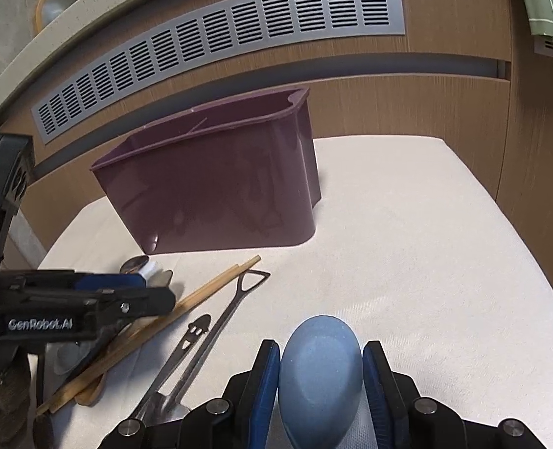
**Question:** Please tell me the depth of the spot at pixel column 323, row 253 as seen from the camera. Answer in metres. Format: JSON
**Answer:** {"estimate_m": 0.217}

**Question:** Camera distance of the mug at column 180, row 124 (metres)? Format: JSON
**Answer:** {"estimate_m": null}

